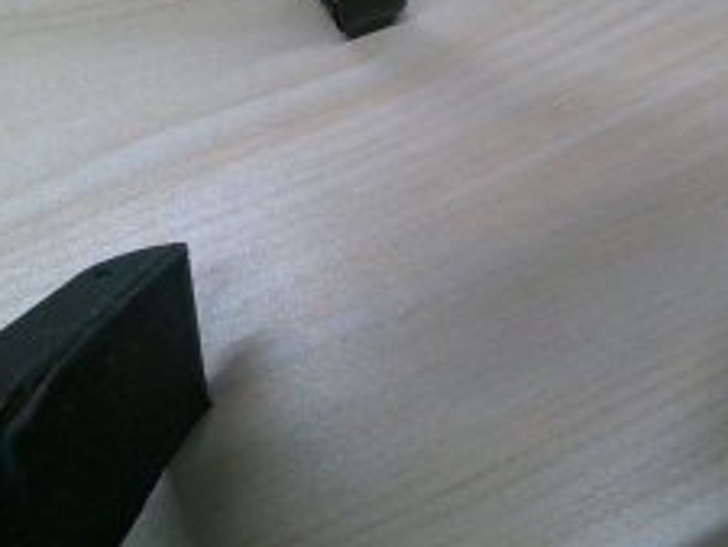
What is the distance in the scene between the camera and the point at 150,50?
0.134 metres

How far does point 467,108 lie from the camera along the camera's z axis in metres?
0.120

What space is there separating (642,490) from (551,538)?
0.014 metres

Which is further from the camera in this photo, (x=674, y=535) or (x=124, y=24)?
(x=124, y=24)

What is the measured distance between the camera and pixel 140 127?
12.7 cm

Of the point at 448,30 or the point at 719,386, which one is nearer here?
the point at 719,386

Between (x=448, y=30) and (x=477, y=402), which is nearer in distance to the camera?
(x=477, y=402)

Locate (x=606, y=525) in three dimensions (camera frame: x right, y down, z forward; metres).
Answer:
(0.032, 0.033, 0.091)

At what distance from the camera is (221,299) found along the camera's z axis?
0.112 meters

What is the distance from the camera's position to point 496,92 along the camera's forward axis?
120mm

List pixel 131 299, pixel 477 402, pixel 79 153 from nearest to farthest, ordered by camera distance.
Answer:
pixel 131 299
pixel 477 402
pixel 79 153

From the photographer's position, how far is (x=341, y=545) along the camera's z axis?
0.095m

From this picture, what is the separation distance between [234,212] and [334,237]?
1.7cm

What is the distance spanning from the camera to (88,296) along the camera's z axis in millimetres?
78

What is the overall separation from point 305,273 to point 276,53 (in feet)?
0.147

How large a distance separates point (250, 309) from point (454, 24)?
64 millimetres

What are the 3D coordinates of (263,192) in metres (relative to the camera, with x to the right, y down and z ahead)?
(-0.016, -0.013, 0.118)

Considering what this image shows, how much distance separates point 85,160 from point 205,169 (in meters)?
0.021

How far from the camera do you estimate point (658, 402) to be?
0.314ft

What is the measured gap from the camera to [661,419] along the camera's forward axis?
0.311 feet

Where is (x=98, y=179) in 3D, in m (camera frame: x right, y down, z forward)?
(-0.043, -0.016, 0.123)

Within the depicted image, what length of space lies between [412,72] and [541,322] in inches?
2.02

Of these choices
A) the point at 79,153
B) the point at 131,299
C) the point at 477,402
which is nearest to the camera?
the point at 131,299
